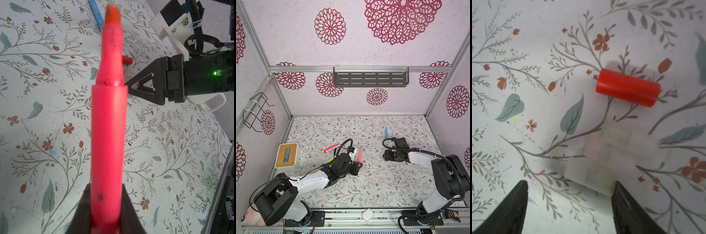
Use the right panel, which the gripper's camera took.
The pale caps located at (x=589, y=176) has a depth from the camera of 10.7 centimetres.
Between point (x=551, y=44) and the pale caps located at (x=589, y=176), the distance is 10.8 centimetres.
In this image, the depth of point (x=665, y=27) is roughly 9.9 centimetres.
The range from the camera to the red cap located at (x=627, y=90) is 8.9 centimetres.
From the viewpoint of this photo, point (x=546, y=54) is 10.9 centimetres away.
